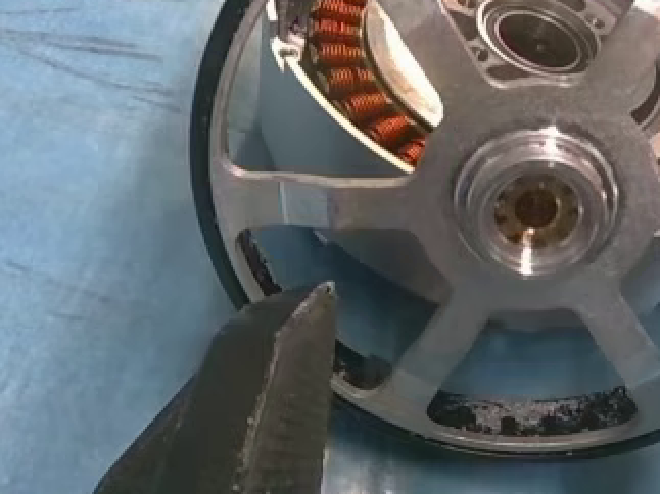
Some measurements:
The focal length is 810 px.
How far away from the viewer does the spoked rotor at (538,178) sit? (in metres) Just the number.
0.095

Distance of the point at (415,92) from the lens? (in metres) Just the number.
0.124

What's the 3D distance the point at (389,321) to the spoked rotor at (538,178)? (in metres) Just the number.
0.042

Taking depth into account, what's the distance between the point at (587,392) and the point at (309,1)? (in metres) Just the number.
0.081

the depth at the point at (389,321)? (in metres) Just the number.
0.128

